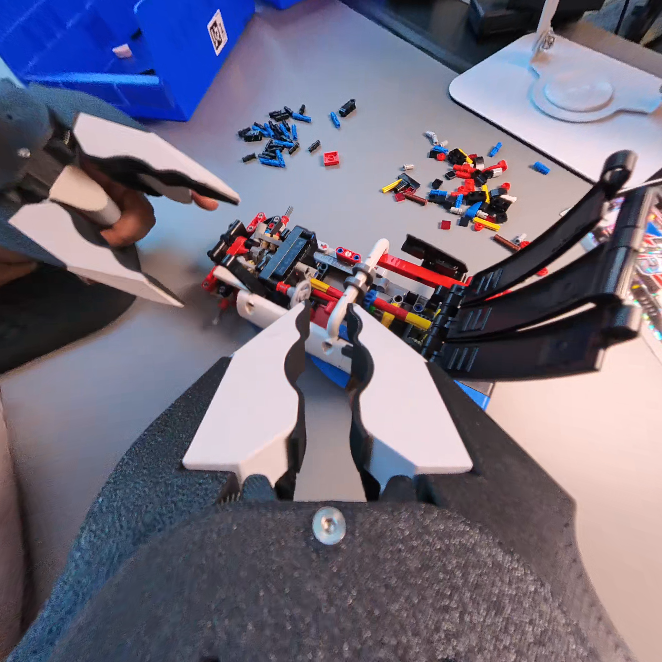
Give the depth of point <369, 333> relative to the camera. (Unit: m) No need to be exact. Around 0.11 m.
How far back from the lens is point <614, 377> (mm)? Around 200 mm.
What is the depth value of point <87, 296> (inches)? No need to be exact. Around 10 in.
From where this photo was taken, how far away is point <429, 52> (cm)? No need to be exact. Around 36 cm.
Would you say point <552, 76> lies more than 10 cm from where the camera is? Yes.
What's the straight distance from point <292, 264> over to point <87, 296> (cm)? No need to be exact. Around 20 cm.
